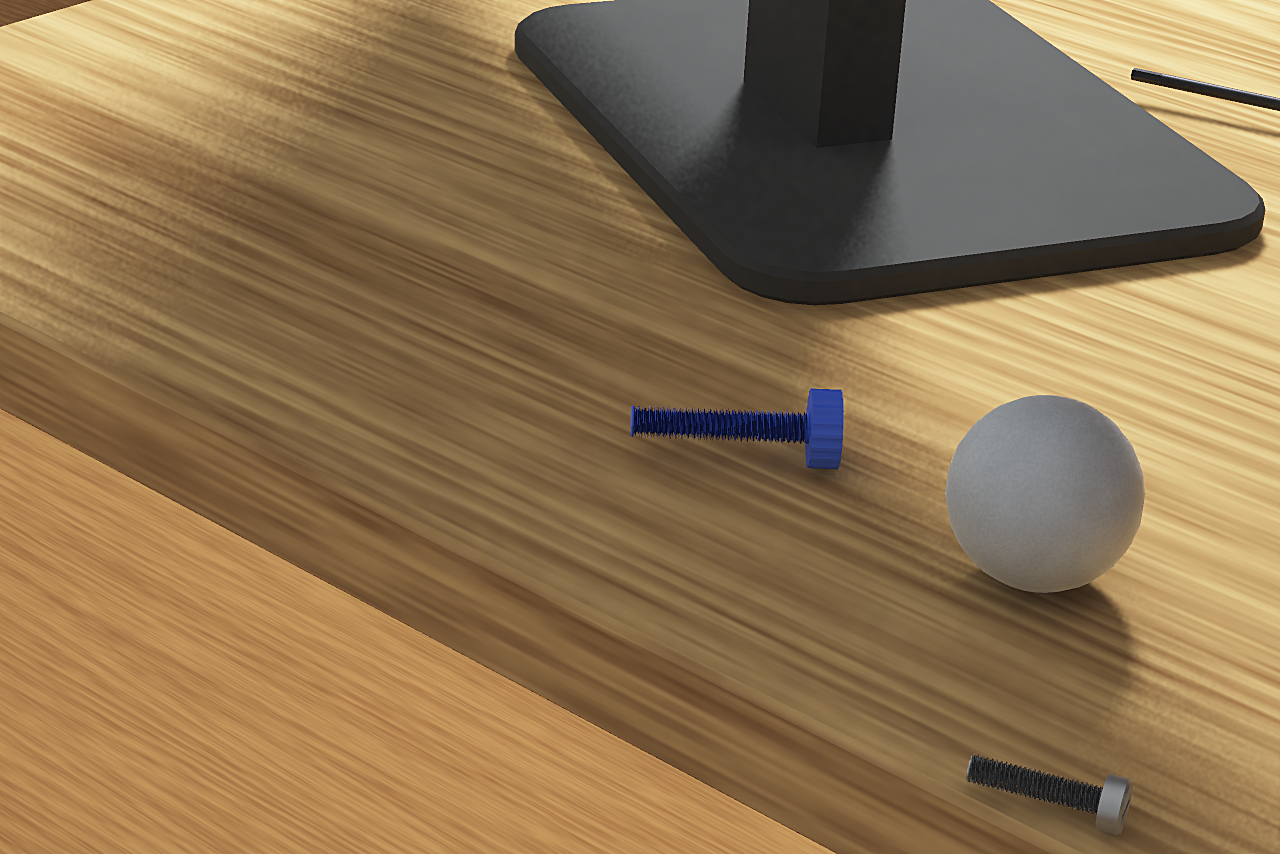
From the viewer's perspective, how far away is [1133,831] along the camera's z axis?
537mm

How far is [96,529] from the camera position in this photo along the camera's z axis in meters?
2.031

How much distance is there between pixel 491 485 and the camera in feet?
2.118

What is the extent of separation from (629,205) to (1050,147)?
5.16 inches

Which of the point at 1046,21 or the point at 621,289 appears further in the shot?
the point at 1046,21

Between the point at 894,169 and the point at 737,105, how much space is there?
0.063 meters

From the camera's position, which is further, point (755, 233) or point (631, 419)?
point (755, 233)

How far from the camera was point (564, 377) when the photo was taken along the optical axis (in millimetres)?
696

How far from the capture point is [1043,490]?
0.588 metres

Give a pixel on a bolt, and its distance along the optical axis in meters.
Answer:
(1058, 790), 0.537 meters

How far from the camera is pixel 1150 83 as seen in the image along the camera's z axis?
0.884m

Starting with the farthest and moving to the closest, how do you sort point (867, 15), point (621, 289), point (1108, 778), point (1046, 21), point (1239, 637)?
1. point (1046, 21)
2. point (867, 15)
3. point (621, 289)
4. point (1239, 637)
5. point (1108, 778)

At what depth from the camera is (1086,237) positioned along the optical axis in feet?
2.508

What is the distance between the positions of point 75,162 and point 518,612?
0.858ft

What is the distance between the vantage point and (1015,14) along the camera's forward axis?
955 mm

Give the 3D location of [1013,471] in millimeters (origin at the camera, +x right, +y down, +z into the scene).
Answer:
(81, 10, 591)

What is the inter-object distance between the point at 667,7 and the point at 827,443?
0.995 feet

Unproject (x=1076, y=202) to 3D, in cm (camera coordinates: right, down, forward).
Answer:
(12.6, -6.5, 78.6)
